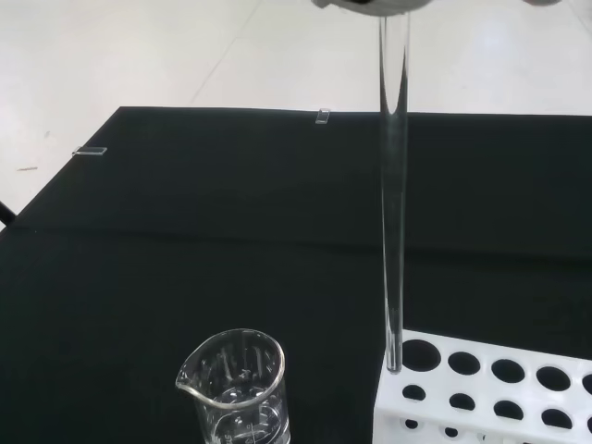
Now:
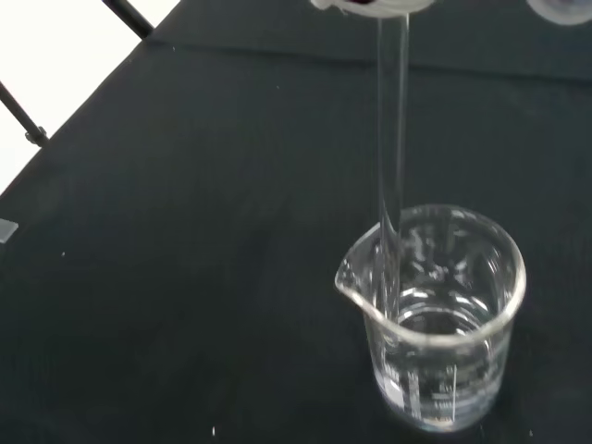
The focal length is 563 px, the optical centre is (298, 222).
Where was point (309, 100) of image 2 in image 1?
[151, 266]
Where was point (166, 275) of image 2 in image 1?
[43, 411]
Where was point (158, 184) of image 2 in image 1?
[30, 341]
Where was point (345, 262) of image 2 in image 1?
[181, 371]
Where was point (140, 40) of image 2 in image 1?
[4, 226]
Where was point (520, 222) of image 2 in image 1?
[299, 338]
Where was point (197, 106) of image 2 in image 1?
[59, 277]
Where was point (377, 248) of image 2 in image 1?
[203, 361]
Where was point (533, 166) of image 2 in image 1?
[306, 301]
